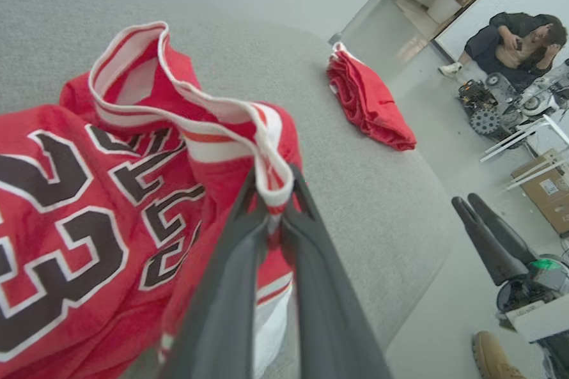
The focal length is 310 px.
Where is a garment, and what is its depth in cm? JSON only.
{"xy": [38, 228], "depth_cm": 13.8}
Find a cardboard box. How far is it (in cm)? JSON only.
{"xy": [558, 193], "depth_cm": 218.7}
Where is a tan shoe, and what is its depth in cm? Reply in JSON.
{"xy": [492, 365], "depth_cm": 86.5}
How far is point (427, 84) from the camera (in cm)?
277.7
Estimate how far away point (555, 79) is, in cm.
226.1
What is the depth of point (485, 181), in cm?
209.7
